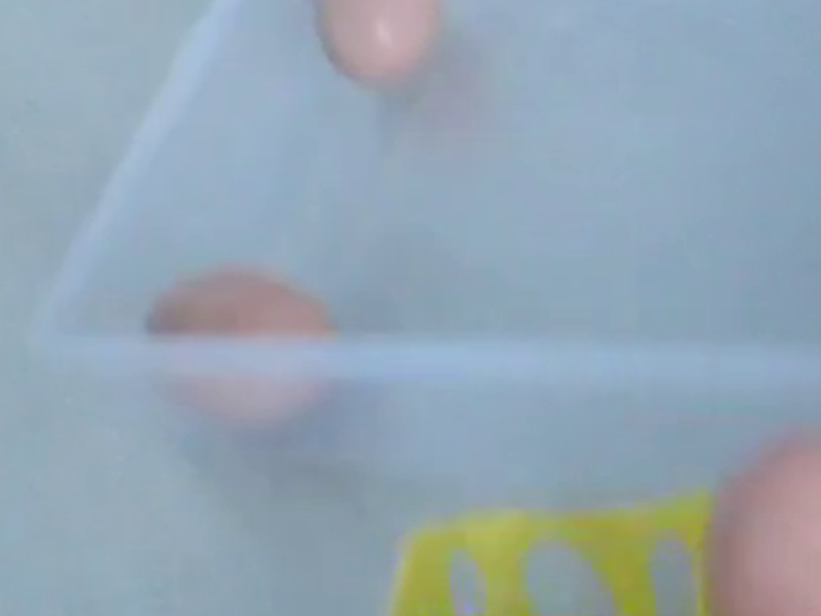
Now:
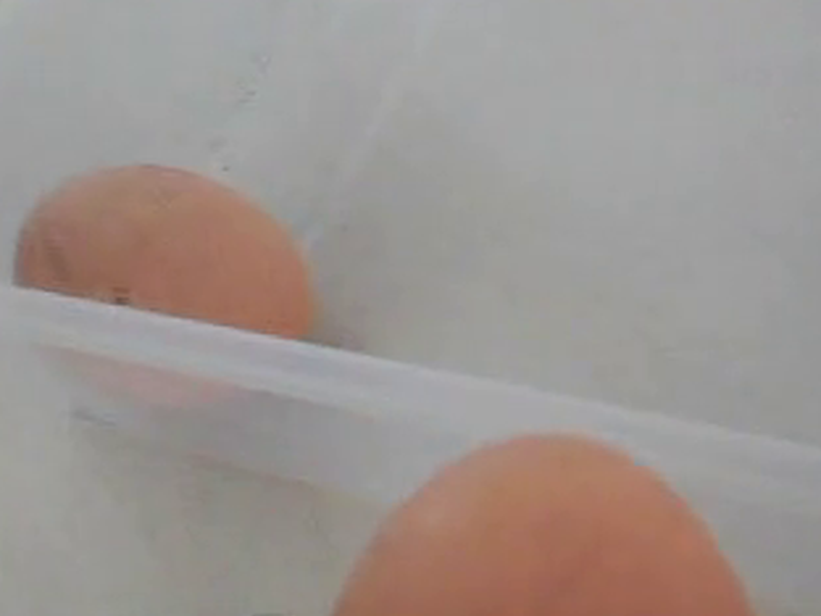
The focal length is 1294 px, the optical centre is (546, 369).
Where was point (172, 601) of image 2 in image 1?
[264, 541]
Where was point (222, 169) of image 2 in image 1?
[269, 274]
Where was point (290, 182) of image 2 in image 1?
[317, 276]
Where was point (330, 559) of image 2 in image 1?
[365, 499]
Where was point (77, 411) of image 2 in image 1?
[186, 439]
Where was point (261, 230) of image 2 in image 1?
[304, 294]
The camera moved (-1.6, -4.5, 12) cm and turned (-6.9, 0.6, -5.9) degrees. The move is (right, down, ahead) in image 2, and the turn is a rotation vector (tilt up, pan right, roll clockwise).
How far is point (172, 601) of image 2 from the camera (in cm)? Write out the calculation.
Same point in image 1: (264, 541)
Lens distortion: small
Corrected for the turn = (264, 541) rotated by (6.9, -0.6, 5.9) degrees = (244, 354)
Disparity in y = 354 - 601 = -247 px
Pixels from centre = 354 - 369 = -15 px
Depth = (focal length * move down - pixels from centre * move ahead) / disparity = (1294 * (-4.5) - (-15) * 12) / (-247) = (-5823 - (-180)) / (-247) = -5643 / (-247) = 22.8 cm
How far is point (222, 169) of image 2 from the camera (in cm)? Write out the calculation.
Same point in image 1: (269, 274)
Lens distortion: small
Corrected for the turn = (269, 274) rotated by (6.9, -0.6, 5.9) degrees = (269, 86)
Disparity in y = 86 - 169 = -83 px
Pixels from centre = 86 - 369 = -283 px
Depth = (focal length * move down - pixels from centre * move ahead) / disparity = (1294 * (-4.5) - (-283) * 12) / (-83) = (-5823 - (-3396)) / (-83) = -2427 / (-83) = 29.2 cm
